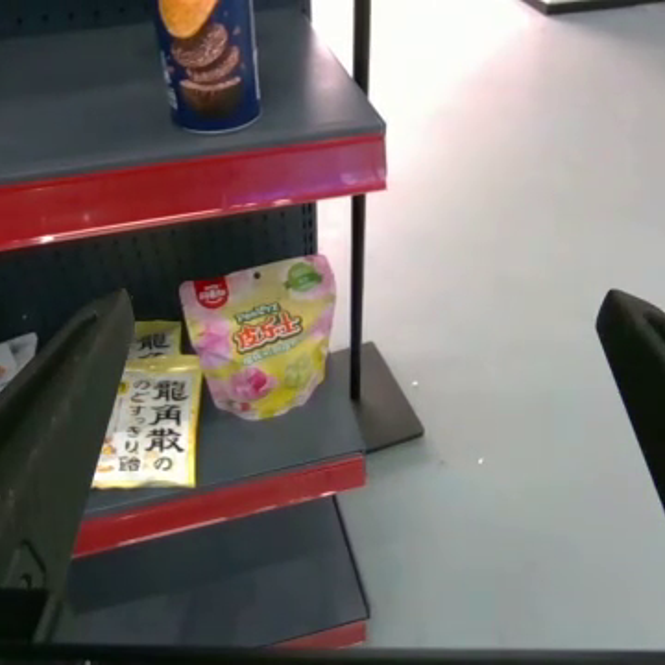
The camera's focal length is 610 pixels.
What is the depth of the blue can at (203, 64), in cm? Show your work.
True size ~ 6.1 cm
Edge pixels: (165, 68), (255, 61)
Size in pixels = sqrt((255 - 165)**2 + (68 - 61)**2) = 90 px
Distance from the camera = focal length * true size / size in pixels = 610 * 6.1 / 90 = 41.3 cm
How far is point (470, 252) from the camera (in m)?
1.984
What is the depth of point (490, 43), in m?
3.120
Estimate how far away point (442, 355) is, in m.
1.666
